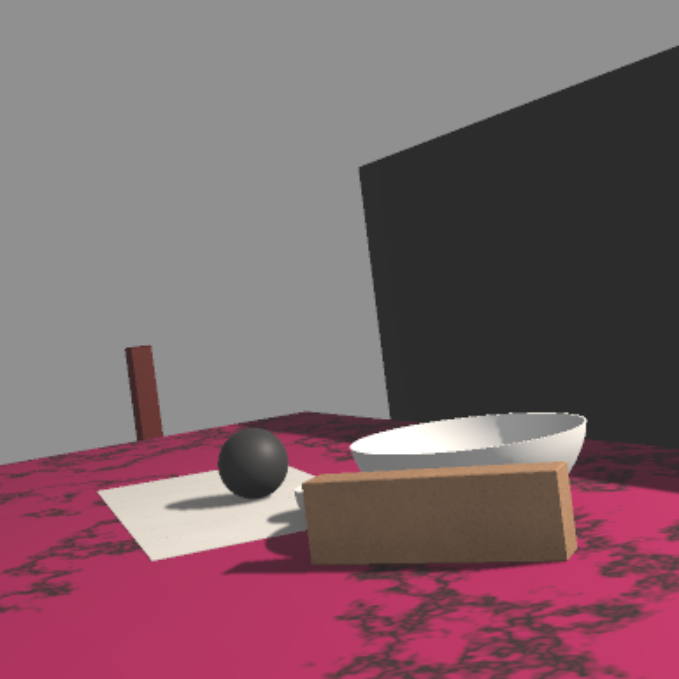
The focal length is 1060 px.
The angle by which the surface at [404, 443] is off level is 70 degrees.
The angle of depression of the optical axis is 2 degrees.
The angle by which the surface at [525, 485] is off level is 90 degrees.
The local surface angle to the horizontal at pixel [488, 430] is 70 degrees.
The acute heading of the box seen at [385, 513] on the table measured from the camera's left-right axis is 25 degrees.
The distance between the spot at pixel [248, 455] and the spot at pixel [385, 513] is 300 millimetres.
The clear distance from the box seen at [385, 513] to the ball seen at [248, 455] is 234 millimetres.
